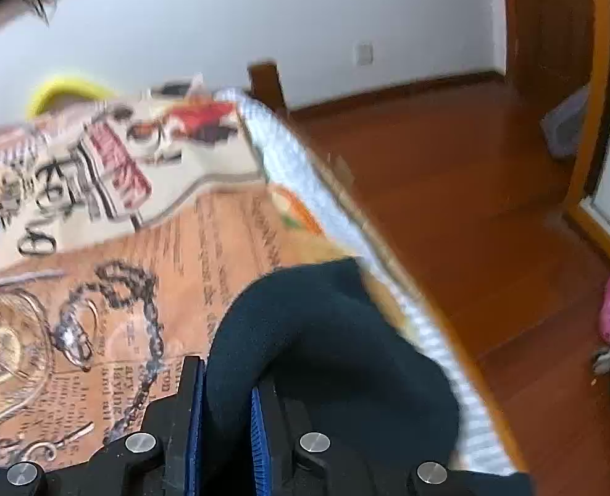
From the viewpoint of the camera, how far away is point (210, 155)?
43.3 cm

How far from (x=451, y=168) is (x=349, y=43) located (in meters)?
0.727

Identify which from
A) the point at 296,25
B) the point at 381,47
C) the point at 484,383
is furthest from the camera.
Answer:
the point at 381,47

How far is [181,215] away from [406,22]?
5.587 ft

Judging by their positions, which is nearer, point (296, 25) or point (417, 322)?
point (417, 322)

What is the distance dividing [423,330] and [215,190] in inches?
9.70

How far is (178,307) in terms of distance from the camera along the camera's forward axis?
0.267 m

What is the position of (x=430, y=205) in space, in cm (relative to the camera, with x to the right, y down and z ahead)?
(40.4, -13.8, 117.5)

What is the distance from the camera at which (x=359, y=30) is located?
1506 millimetres

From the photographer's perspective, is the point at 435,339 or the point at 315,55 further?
the point at 315,55

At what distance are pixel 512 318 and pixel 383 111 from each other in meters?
1.115

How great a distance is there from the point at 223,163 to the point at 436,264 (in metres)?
0.755

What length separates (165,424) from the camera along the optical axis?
0.077 m

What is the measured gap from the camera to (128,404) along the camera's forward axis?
0.220 meters

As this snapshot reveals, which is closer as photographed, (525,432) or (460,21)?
(525,432)

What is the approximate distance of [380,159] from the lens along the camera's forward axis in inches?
54.33

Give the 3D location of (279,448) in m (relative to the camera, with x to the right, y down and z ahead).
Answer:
(-0.004, 0.042, 0.073)

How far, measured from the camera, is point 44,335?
256 mm

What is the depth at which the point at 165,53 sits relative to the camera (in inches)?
50.39

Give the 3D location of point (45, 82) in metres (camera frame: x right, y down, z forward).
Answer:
(-0.962, -0.683, 1.133)

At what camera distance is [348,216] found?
0.539m

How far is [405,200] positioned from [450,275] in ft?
1.067

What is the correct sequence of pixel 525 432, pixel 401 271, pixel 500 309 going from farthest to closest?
pixel 500 309
pixel 525 432
pixel 401 271
